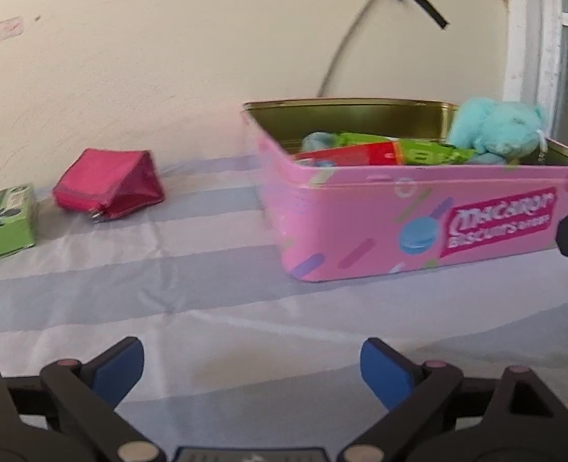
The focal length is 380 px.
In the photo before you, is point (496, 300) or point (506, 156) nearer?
point (496, 300)

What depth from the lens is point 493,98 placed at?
580 millimetres

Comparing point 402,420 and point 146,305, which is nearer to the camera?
point 402,420

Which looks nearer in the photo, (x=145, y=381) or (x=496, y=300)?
(x=145, y=381)

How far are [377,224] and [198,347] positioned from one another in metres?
0.122

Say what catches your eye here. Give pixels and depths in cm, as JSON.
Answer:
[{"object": "cream wall", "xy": [107, 52], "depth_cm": 39.0}]

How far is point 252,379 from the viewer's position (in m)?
0.166

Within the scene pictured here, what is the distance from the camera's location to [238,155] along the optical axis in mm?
498

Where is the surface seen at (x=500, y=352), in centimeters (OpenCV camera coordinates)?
(11.8, 6.3, 17.6)

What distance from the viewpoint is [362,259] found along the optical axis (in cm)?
22.9

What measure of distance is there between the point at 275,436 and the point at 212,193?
0.856 feet

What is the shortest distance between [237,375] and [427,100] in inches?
19.15

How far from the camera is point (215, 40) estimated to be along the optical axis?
0.425 meters

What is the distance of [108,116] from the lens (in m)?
0.426

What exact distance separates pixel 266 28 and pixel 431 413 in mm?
471

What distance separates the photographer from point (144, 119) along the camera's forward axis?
1.453ft

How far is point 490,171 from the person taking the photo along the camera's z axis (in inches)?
8.59

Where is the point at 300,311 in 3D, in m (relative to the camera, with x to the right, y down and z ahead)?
(0.010, 0.044, 0.210)
